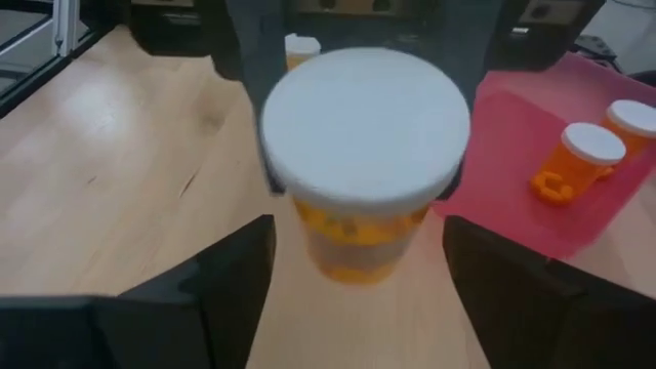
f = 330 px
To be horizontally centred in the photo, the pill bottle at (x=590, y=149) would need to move left.
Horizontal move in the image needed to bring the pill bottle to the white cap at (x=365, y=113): left.
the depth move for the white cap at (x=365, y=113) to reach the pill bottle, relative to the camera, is farther
